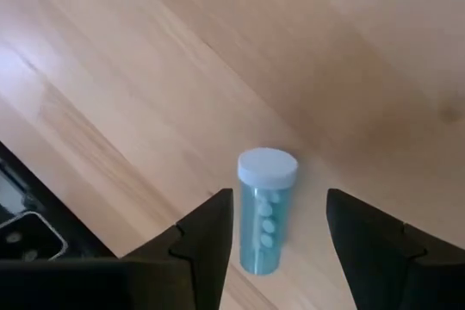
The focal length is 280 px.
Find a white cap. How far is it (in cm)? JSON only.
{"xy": [267, 164], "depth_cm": 12.4}
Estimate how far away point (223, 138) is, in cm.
14.6
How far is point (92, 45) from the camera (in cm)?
15.6
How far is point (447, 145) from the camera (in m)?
0.108
